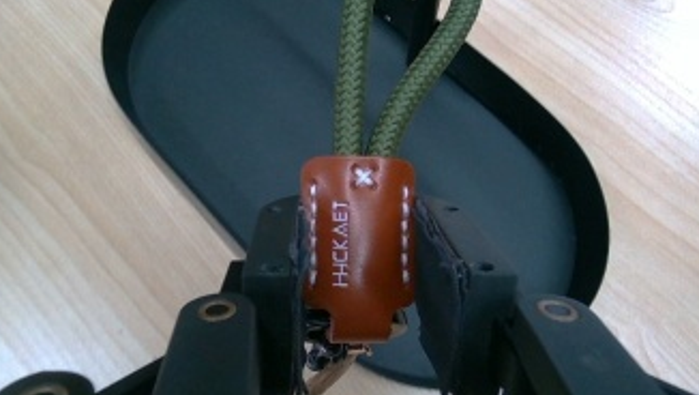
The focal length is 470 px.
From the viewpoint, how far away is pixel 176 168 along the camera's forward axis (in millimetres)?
254

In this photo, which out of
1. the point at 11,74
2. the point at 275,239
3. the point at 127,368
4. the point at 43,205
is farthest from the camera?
the point at 11,74

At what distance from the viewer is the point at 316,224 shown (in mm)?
92

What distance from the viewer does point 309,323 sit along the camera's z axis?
0.091 metres

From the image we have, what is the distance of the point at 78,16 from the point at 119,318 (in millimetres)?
194

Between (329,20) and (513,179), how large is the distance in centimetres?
14.2

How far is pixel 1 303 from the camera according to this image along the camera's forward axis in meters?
0.239

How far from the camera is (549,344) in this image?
0.207 feet

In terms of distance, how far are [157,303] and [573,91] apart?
255mm

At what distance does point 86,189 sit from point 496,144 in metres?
0.230

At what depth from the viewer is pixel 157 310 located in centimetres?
23.8

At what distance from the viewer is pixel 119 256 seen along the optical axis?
246 millimetres

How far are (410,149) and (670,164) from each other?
0.136 metres

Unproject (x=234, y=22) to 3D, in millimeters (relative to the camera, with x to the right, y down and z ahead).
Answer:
(-71, -107, 284)

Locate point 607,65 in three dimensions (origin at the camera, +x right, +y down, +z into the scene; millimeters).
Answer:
(144, -74, 272)

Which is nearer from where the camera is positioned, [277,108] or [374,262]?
[374,262]

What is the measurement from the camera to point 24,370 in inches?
9.05

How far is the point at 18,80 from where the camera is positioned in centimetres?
27.6

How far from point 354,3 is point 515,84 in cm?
16.2

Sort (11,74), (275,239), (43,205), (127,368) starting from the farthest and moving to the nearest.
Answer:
(11,74)
(43,205)
(127,368)
(275,239)

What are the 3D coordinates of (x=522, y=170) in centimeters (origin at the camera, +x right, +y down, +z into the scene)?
(9.1, -1.4, 25.4)

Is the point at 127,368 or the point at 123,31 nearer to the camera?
the point at 127,368

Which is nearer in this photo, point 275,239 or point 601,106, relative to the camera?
point 275,239
